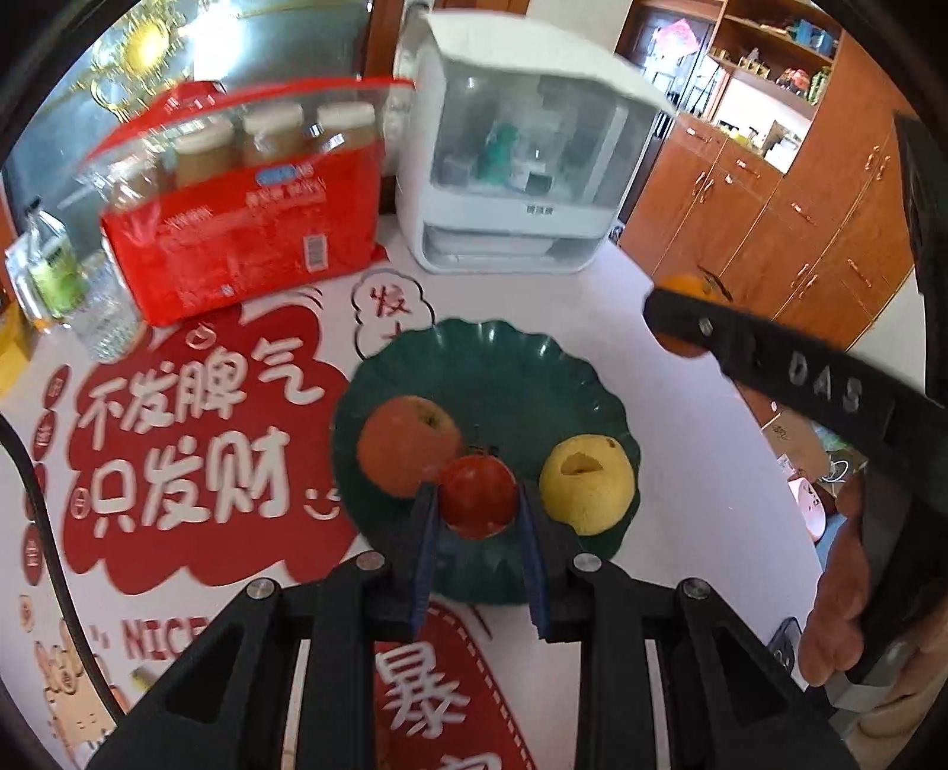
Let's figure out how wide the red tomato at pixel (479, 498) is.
Roughly 2.6 centimeters.

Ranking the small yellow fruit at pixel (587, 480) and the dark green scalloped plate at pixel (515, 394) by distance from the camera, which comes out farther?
Farther: the dark green scalloped plate

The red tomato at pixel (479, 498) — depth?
11.1 centimeters from the camera.

